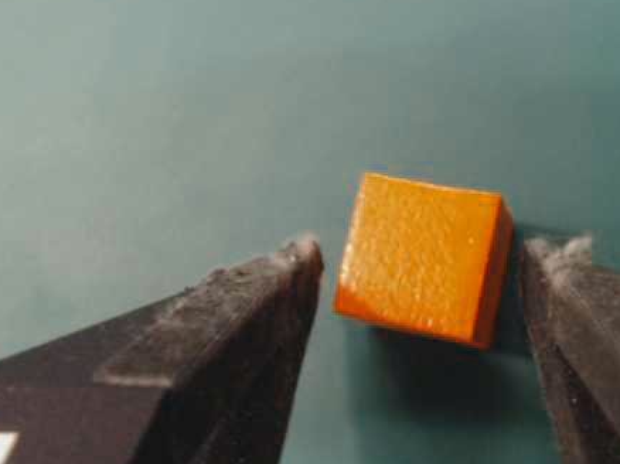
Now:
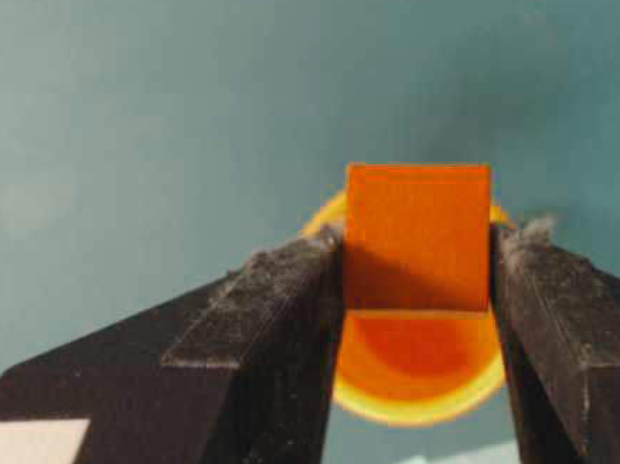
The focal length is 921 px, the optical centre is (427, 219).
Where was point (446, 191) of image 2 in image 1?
moved
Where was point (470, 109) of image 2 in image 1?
out of view
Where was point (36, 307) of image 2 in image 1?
out of view
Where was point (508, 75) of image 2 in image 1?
out of view
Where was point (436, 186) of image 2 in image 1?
moved
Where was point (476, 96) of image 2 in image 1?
out of view
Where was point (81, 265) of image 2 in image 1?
out of view
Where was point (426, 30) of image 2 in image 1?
out of view
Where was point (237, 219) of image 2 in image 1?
out of view
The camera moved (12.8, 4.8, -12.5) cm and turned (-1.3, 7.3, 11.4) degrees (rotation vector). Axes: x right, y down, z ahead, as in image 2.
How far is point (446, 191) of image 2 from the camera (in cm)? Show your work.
Match in image 1: it moved, so can't triangulate
Estimated depth ≈ 15.8 cm
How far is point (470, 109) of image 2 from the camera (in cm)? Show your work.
Match in image 1: out of view, so can't triangulate
Estimated depth ≈ 27.9 cm
